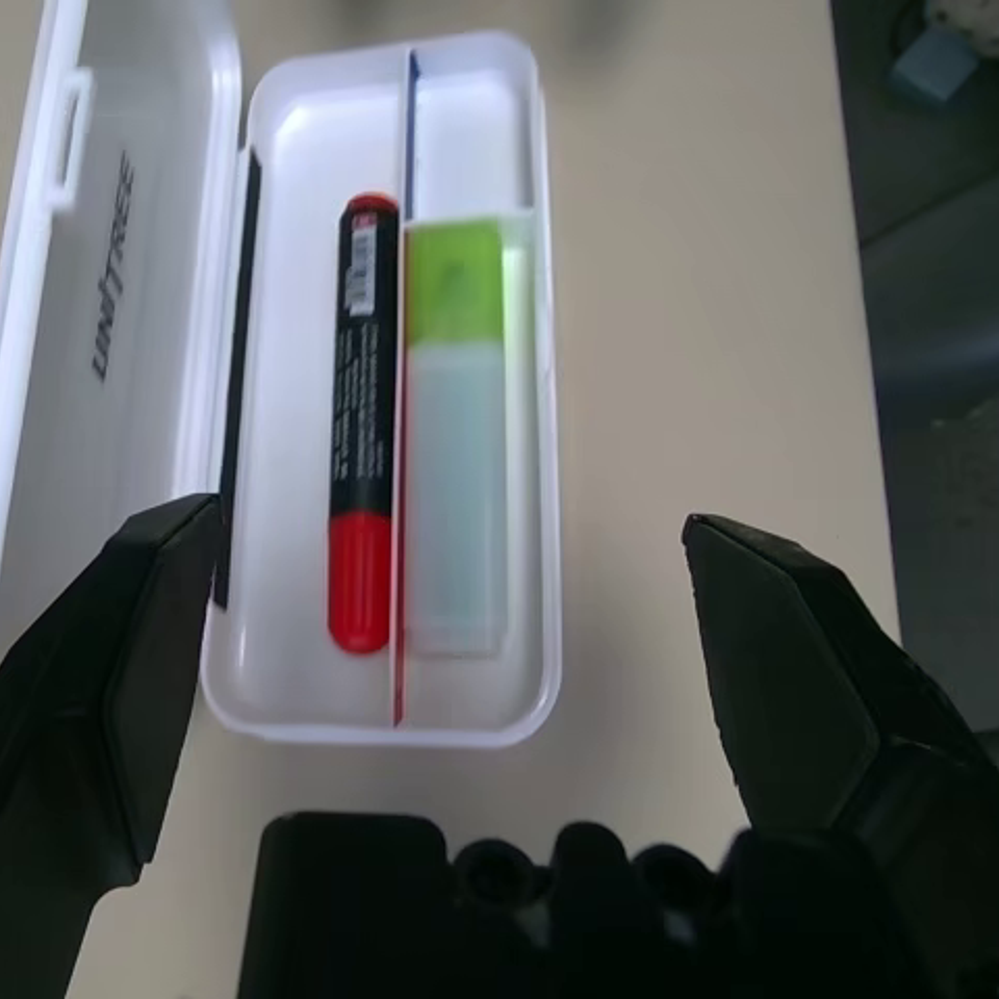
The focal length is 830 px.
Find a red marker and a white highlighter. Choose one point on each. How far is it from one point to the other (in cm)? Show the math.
Red marker: pixel (359, 415), depth ~ 21.3 cm
White highlighter: pixel (460, 500), depth ~ 21.1 cm
Offset in the image plane ~ 3.4 cm
Depth offset = 21.3 - 21.1 = 0.2 cm
Total distance = sqrt(offset in the image plane**2 + depth offset**2) = sqrt(3.4**2 + 0.2**2) = 3.4 cm
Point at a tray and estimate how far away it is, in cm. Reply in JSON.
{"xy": [479, 125], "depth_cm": 24.5}
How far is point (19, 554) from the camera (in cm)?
14.0
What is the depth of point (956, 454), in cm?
89.4
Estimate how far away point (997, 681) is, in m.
0.835
